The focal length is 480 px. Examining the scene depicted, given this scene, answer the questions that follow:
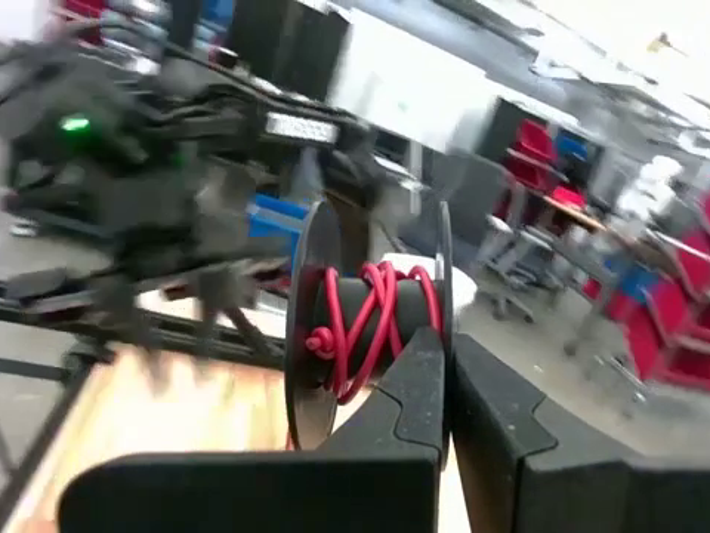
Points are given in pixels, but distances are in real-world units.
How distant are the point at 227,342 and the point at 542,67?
5590 millimetres

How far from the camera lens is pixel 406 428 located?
0.063 m

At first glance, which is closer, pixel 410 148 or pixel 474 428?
pixel 474 428

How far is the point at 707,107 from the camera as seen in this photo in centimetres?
434.7

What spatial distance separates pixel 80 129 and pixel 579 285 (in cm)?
405.2

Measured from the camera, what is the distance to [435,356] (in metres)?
0.087

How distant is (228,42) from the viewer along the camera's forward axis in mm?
4114

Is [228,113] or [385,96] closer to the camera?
[228,113]

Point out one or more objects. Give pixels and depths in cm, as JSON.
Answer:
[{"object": "dark spool", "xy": [369, 333], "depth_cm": 11.8}]

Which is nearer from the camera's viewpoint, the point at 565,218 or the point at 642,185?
the point at 642,185

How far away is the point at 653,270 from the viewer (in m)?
3.135

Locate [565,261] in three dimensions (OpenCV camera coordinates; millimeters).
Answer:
(1832, -44, 4004)

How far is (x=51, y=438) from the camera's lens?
0.553 m

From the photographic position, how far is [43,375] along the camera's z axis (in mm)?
1634

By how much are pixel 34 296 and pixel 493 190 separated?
9.984 ft

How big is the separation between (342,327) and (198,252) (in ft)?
0.869

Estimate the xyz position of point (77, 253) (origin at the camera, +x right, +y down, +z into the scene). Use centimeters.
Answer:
(-130.2, -5.9, 238.1)

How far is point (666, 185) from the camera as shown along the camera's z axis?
121.56 inches
